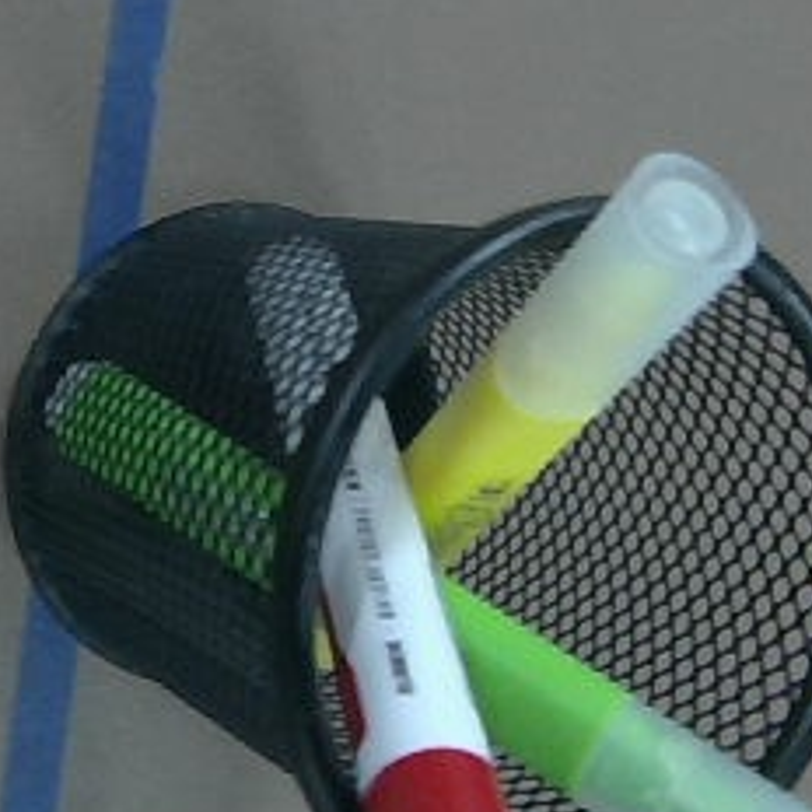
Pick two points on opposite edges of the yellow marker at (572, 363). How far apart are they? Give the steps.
Physical size ~ 1.5 cm
Edges: (518, 315), (612, 399)
Apparent size = sqrt((612 - 518)**2 + (399 - 315)**2) = 126 px
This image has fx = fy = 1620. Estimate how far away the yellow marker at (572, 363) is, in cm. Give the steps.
Distance = focal length * physical size / apparent size = 1620 * 1.5 / 126 = 19.3 cm
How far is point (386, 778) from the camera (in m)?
0.174
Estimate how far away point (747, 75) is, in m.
0.330
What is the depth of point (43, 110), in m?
0.259
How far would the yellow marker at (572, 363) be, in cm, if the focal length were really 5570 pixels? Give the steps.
Distance = focal length * physical size / apparent size = 5570 * 1.5 / 126 = 66.3 cm
